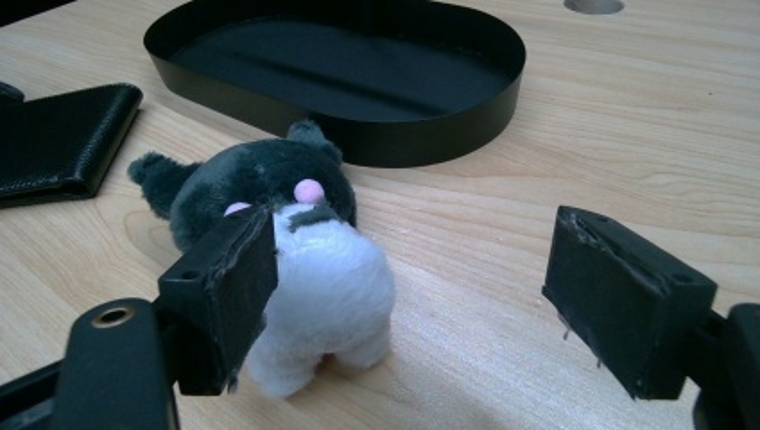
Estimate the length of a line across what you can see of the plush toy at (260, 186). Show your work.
True size ≈ 7.8 cm
Edges: (153, 209), (341, 170)
Size in pixels = √((341 − 153)² + (209 − 170)²) = 192 px
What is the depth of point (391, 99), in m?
0.26
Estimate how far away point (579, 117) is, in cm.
23.1
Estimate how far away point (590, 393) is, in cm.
12.8
